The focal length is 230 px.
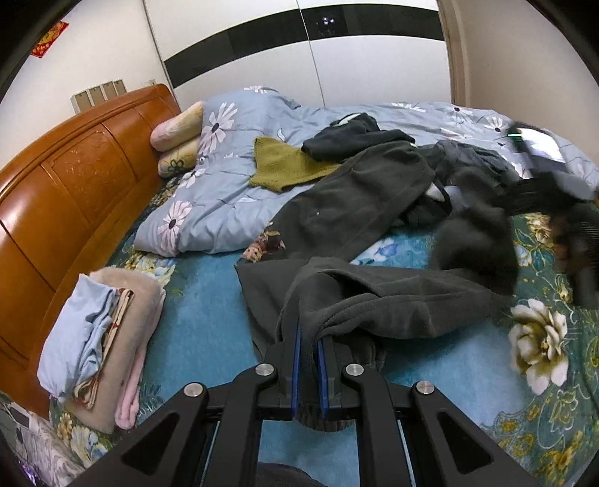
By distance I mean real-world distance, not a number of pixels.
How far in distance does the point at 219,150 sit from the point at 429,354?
2.945ft

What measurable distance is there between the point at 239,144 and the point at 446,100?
1.63 metres

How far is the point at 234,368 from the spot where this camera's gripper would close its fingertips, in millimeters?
254

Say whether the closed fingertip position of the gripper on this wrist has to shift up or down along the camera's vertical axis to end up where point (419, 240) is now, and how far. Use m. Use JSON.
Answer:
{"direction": "up", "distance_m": 0.075}

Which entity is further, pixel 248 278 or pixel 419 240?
pixel 419 240

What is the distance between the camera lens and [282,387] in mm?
74

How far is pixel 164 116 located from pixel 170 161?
0.39 meters

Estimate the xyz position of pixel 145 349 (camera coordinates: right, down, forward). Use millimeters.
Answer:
(-317, 177, 357)

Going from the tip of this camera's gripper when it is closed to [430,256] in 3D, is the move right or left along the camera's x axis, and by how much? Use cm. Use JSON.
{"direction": "right", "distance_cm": 23.2}

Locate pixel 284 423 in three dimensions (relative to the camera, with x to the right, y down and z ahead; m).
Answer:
(-0.024, 0.213, 0.246)

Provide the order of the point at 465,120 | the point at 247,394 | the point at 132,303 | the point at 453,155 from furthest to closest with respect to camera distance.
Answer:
the point at 465,120, the point at 453,155, the point at 132,303, the point at 247,394

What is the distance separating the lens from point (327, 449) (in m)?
0.21

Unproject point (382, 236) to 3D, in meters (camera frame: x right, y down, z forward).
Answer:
(0.159, -0.051, 0.436)

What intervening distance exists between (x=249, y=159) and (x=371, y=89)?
125.0cm

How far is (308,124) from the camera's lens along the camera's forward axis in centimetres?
100.8

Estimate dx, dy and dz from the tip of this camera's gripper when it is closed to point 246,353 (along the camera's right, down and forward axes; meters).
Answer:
(-0.089, 0.110, 0.205)

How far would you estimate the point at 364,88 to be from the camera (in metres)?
1.25

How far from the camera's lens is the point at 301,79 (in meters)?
1.25

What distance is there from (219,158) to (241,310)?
0.61 meters

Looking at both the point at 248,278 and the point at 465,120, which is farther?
the point at 465,120

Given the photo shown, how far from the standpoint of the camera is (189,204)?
1.862 ft

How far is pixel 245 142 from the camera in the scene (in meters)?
0.74

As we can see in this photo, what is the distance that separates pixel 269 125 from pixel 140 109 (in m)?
0.83

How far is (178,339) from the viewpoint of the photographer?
37.7cm

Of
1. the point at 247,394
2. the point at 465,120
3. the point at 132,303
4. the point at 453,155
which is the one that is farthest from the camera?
the point at 465,120

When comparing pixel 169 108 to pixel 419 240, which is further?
pixel 169 108

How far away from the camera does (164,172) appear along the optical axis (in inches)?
39.59
